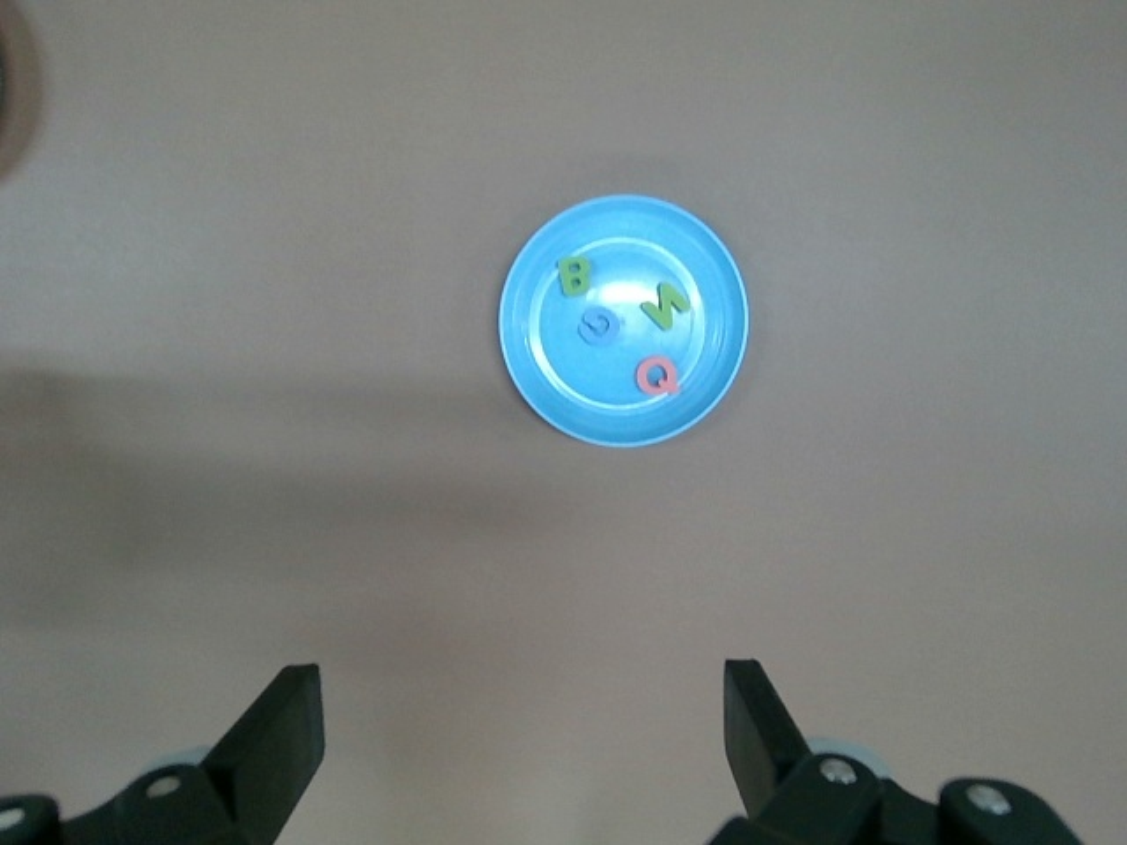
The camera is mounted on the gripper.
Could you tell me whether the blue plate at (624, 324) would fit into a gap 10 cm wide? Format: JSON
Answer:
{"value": false}
